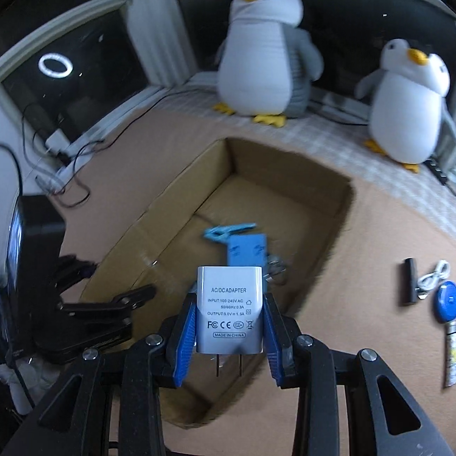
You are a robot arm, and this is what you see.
Question: Estimate the camera's range to the blue clothespin located at [219, 233].
Options: 0.243 m | 0.367 m
Answer: 0.243 m

Question: Quick check: width of the white adapter located at [228, 292]?
Options: 0.012 m | 0.054 m | 0.032 m | 0.020 m
Answer: 0.032 m

Question: How far from the blue clothespin located at [219, 233] is the cardboard box located at [298, 201]?
Options: 0.104 m | 0.155 m
Answer: 0.104 m

